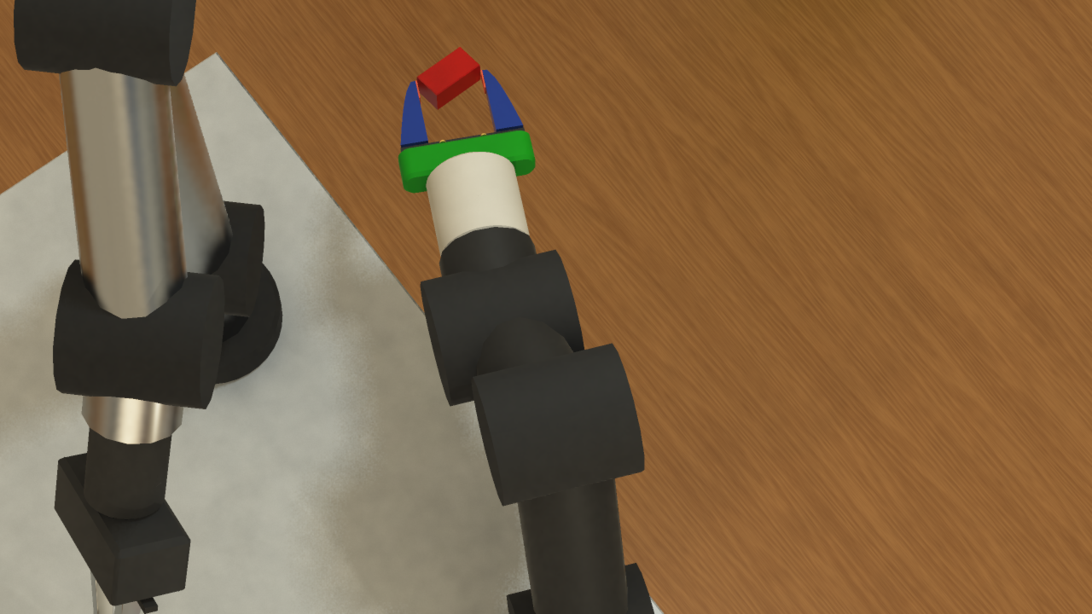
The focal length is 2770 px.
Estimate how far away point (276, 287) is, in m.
2.456
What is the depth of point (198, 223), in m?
2.170
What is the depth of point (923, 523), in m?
3.287
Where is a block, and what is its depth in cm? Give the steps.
Pixel: (449, 78)
Opposite edges: (423, 96), (474, 60)
Span in pixels = √((474 − 423)² + (96 − 60)²) = 62 px
Real span ≈ 5.2 cm
Depth = focal length × real span / span in pixels = 2770 × 5.2 / 62 = 232.3 cm
